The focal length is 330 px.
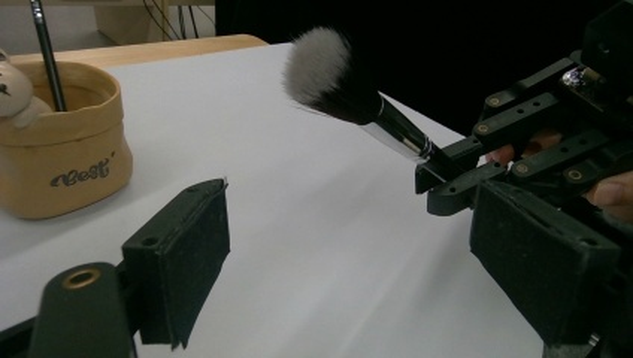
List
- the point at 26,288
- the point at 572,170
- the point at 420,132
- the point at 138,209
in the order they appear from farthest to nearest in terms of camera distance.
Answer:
the point at 138,209 > the point at 26,288 > the point at 572,170 > the point at 420,132

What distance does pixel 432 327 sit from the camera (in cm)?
22.7

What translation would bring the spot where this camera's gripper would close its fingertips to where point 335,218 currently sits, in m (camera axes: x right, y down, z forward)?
(0.006, 0.027, 0.171)

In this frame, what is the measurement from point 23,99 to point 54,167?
45mm

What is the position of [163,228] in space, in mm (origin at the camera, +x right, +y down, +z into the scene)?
(-33, 11, 69)

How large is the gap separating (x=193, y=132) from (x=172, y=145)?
0.03m

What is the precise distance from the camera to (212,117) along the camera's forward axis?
1.159ft

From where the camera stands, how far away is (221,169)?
29.4cm

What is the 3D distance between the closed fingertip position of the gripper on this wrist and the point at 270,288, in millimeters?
130

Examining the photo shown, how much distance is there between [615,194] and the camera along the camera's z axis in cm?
14.9

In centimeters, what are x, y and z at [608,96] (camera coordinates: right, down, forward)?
(15.3, -4.4, 16.9)

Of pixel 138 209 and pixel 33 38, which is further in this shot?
pixel 33 38

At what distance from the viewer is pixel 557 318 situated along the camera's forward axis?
2.62 inches

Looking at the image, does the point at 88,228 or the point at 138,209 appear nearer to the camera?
the point at 88,228

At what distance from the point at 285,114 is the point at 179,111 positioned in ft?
0.40

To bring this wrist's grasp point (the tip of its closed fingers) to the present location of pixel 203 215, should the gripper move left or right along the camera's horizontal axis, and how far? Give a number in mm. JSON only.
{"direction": "left", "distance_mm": 38}

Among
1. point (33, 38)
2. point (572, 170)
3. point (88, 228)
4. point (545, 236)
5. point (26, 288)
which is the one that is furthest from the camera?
point (33, 38)

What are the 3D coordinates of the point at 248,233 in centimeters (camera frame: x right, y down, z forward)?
(-5.2, 4.1, 24.8)

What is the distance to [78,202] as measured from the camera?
0.21 metres

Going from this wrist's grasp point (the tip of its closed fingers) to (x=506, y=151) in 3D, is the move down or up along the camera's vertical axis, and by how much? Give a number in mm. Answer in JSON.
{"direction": "up", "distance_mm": 24}

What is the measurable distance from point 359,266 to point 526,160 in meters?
0.14

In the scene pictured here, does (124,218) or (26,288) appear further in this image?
(124,218)

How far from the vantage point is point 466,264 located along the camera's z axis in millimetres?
282

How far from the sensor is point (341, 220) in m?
0.28

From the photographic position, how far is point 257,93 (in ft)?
1.38

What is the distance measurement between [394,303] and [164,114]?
285 mm

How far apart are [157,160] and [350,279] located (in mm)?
191
